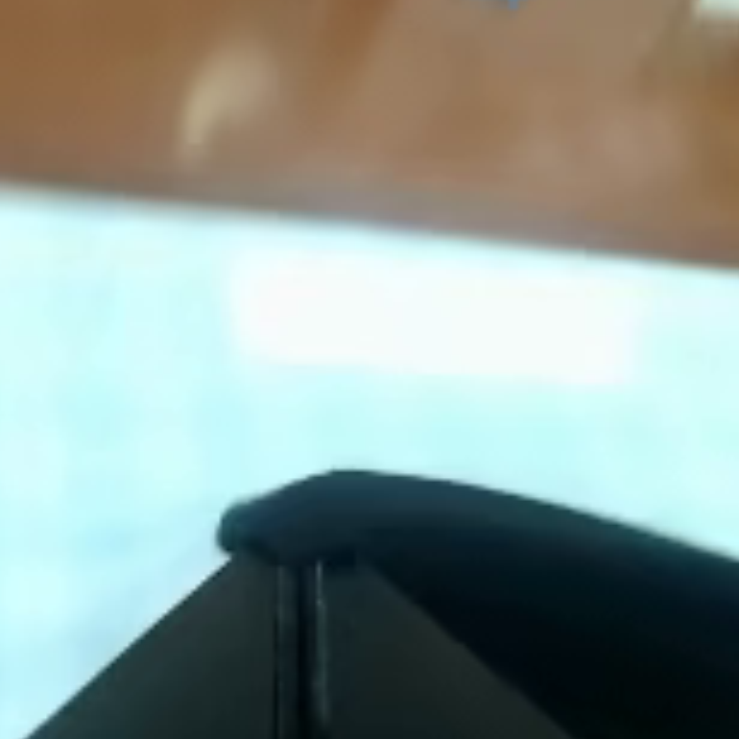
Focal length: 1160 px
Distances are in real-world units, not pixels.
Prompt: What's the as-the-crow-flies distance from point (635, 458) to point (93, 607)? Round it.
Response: Approximately 39 cm

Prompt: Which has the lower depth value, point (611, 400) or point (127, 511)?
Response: Point (127, 511)

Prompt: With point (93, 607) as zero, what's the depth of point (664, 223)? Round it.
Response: Approximately 37 cm

